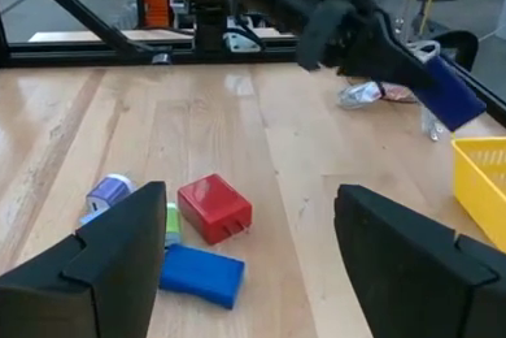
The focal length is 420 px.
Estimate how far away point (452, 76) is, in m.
0.350
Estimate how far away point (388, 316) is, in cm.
8.0
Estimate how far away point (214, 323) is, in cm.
30.0
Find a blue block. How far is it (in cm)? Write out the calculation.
Location: (201, 273)
Endpoints: (195, 295), (207, 253)
Size in pixels = √((207 − 195)² + (295 − 253)²) = 44 px
Real size ≈ 3.4 cm
Depth = focal length × real size ÷ size in pixels = 420 × 3.4 ÷ 44 = 32.5 cm
